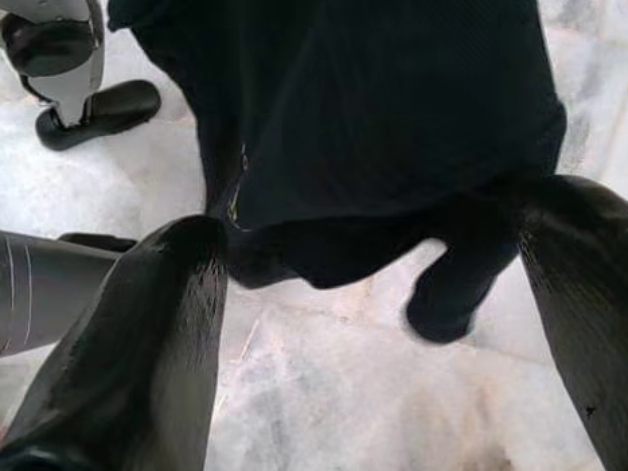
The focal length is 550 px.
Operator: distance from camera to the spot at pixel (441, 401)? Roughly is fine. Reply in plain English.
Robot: Somewhere near 863 mm.
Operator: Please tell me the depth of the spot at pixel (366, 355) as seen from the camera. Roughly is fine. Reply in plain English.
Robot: The spot at pixel (366, 355) sits about 856 mm away.
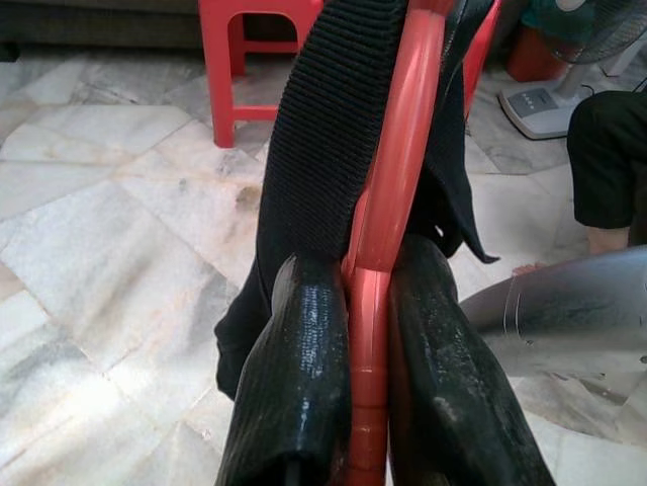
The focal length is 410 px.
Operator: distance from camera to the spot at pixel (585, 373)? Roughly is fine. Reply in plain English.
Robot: Somewhere near 337 mm.
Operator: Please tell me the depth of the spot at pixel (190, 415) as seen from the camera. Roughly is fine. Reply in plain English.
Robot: The spot at pixel (190, 415) sits about 785 mm away.
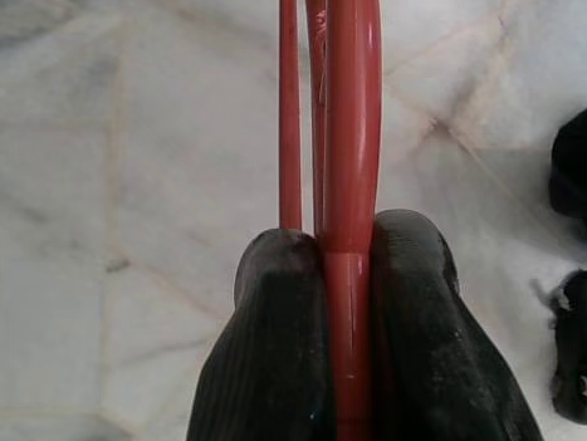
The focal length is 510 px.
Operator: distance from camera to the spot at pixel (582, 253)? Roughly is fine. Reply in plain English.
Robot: Somewhere near 643 mm.
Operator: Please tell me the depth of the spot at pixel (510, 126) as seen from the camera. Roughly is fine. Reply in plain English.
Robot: The spot at pixel (510, 126) sits about 640 mm away.
